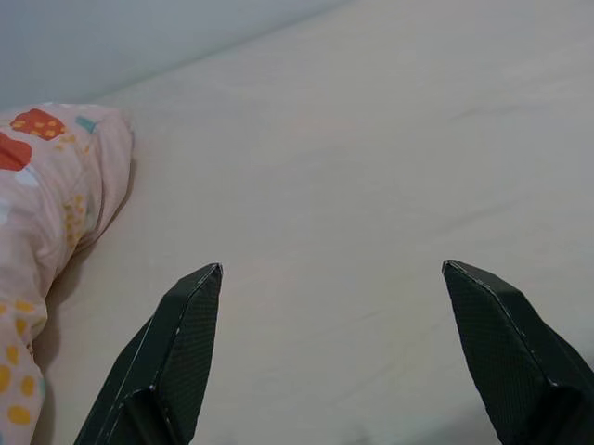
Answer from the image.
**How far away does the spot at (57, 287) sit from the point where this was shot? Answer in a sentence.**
The distance from the camera to the spot at (57, 287) is 0.412 m.

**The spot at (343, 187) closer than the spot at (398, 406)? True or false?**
False

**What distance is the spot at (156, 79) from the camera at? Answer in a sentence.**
The spot at (156, 79) sits 0.885 m from the camera.

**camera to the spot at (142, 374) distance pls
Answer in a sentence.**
The image puts the spot at (142, 374) at a depth of 0.069 m.

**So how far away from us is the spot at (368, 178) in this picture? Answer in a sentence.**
Relative to the camera, the spot at (368, 178) sits at a depth of 0.396 m.

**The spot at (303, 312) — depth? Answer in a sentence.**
The depth of the spot at (303, 312) is 0.293 m.

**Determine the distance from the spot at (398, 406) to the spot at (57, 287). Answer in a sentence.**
The actual distance between the spot at (398, 406) and the spot at (57, 287) is close to 0.377 m.

